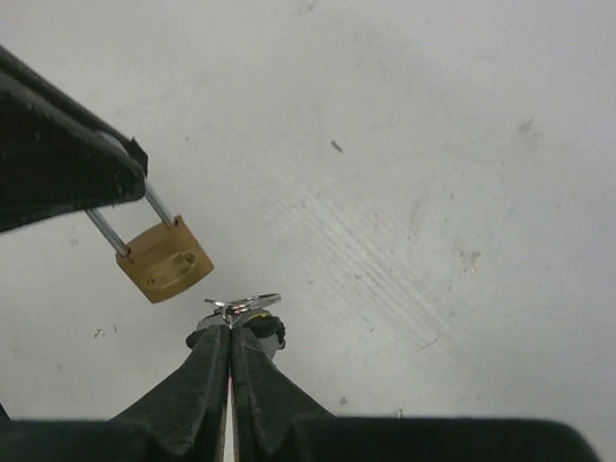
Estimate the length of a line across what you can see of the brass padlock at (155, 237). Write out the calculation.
Physical size ≈ 3.1 cm
Opposite edges: (117, 264), (182, 219)
Size in the image = √((182 - 117)² + (264 - 219)²) = 79 px
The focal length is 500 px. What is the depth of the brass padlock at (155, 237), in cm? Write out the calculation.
Depth = focal length × physical size / size in the image = 500 × 3.1 / 79 = 19.6 cm
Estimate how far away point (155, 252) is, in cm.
19.5
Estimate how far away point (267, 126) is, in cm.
39.4
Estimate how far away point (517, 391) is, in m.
0.312
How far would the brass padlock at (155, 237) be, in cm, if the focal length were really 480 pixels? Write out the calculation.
Depth = focal length × physical size / size in the image = 480 × 3.1 / 79 = 18.8 cm
